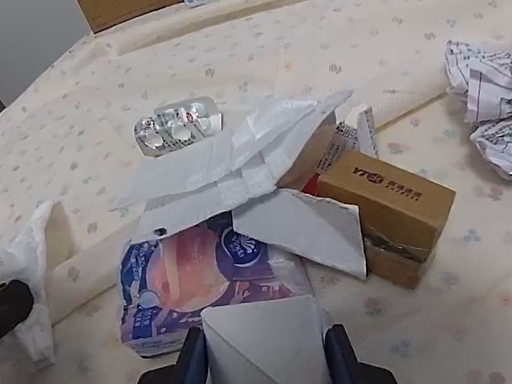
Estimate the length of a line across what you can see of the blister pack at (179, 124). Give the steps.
Physical size ≈ 5.1 cm
Edge pixels: (136, 140), (218, 110)
Size in the image = sqrt((218 - 136)^2 + (140 - 110)^2) = 87 px
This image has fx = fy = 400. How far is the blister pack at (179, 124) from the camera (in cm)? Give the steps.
Distance = focal length * physical size / size in the image = 400 * 5.1 / 87 = 23.4 cm
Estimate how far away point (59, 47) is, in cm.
113.8
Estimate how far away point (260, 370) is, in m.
0.11
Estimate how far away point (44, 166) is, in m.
0.28
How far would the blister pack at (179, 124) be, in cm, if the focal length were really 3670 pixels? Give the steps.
Distance = focal length * physical size / size in the image = 3670 * 5.1 / 87 = 215.1 cm
